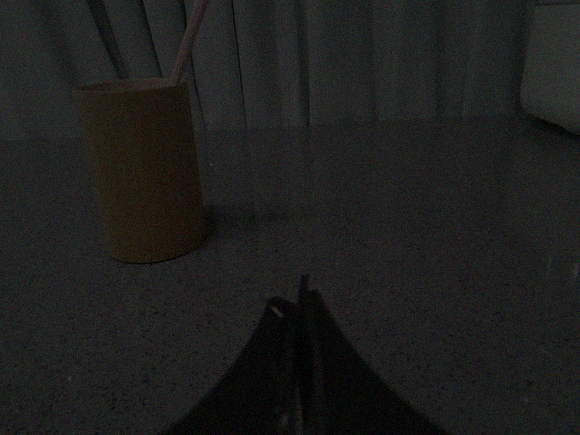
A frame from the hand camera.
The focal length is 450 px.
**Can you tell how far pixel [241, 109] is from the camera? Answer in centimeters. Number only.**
74.9

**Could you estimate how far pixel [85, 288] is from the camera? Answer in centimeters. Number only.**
31.8

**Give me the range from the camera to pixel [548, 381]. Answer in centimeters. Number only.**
21.4

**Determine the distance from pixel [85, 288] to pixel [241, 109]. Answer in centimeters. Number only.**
49.0

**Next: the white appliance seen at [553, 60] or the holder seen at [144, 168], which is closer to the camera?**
holder

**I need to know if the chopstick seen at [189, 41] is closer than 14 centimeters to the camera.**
no

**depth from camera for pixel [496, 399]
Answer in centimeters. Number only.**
20.7

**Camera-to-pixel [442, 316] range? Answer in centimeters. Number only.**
26.4

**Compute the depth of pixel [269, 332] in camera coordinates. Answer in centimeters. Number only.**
9.3

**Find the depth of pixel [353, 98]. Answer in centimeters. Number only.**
73.9

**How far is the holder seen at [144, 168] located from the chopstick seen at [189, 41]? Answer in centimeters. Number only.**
9.4

